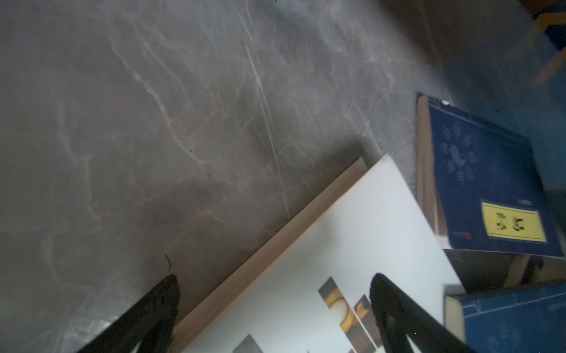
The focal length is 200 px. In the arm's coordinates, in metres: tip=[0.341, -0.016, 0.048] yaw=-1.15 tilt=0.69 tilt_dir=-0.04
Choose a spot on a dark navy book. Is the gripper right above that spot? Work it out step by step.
Dark navy book: at (500, 217)
Where the gripper would land: (269, 281)
Error right in the image ~ 0.253 m
Error up in the image ~ 0.022 m
Image right, in the arm's axes = (cos(yaw), sin(yaw)) = (cos(-1.15), sin(-1.15)) = (0.408, -0.913)
Image up, in the arm's axes = (-sin(yaw), cos(yaw)) = (0.913, 0.408)
Move = error right * image right + error up * image up = 0.253 * (0.408, -0.913) + 0.022 * (0.913, 0.408) = (0.123, -0.222) m
Goal = tip + move = (0.341, -0.016) + (0.123, -0.222) = (0.464, -0.238) m
Distance to move = sqrt(0.123**2 + (-0.222)**2) = 0.254 m
Lined up (within 0.02 m)? 0.254 >= 0.02, so no
